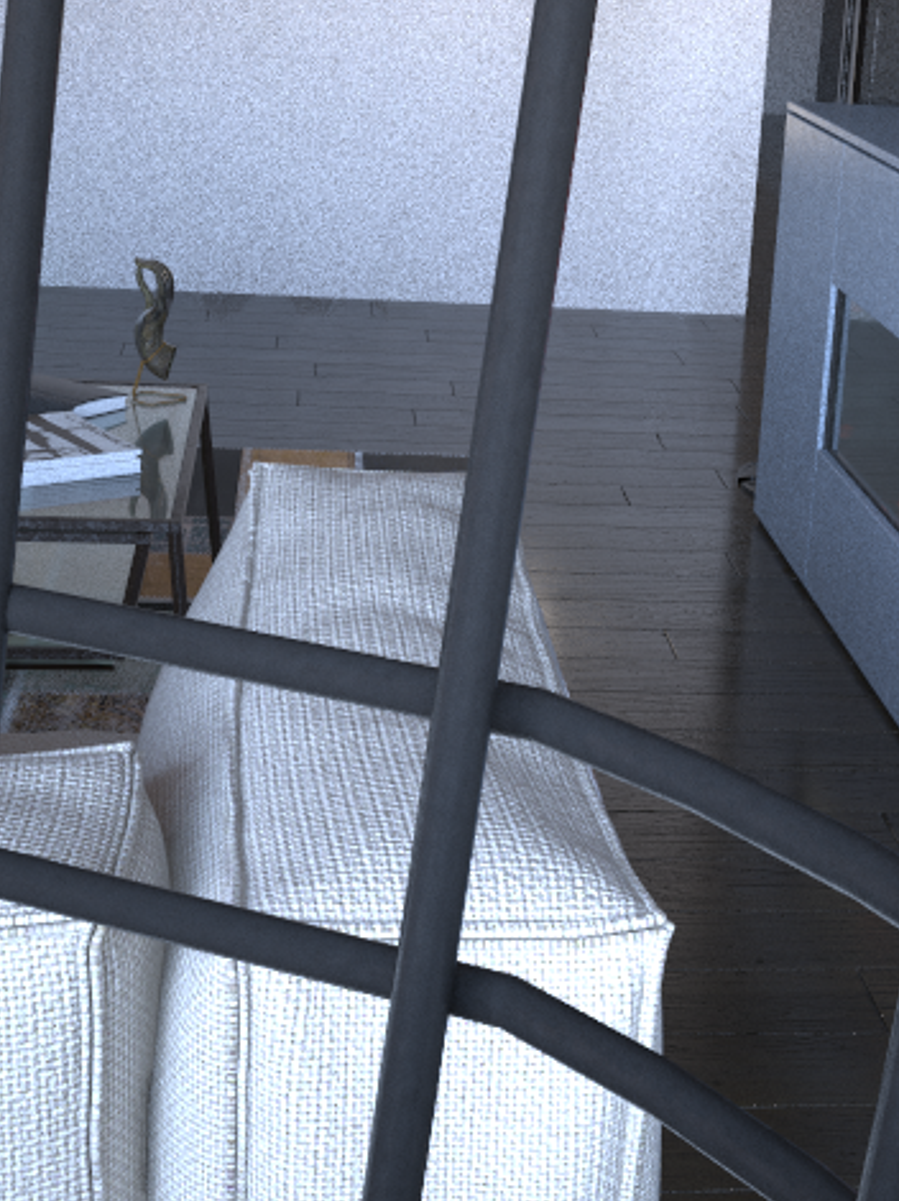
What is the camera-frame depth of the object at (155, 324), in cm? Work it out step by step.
Edges: (138, 258), (140, 394)
Real span across the line of sight ≈ 20.6 cm
Span in the image = sqrt((140 - 138)^2 + (394 - 258)^2) = 136 px
Focal length ≈ 2260 px
Depth = focal length * real span / span in the image = 2260 * 20.6 / 136 = 342.3 cm
